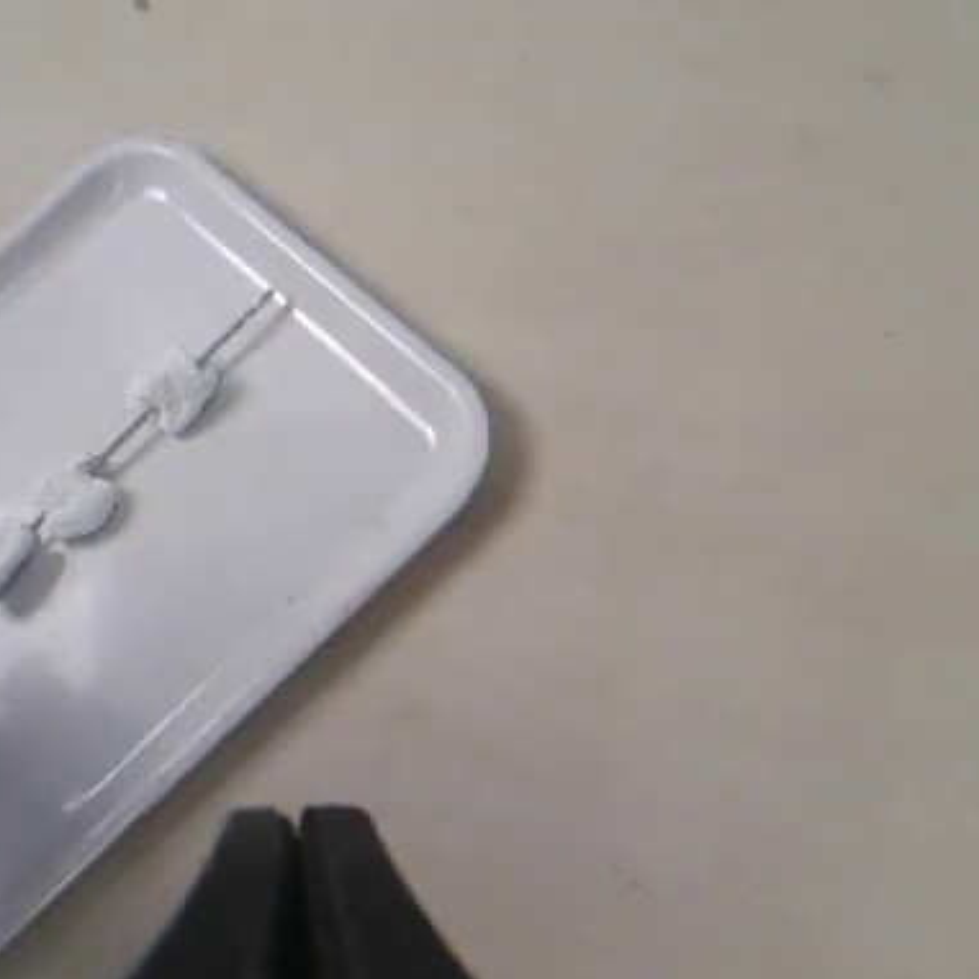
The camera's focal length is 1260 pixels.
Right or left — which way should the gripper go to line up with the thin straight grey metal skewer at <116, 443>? left
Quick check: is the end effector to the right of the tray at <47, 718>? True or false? True
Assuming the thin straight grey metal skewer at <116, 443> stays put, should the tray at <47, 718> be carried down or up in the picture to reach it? up
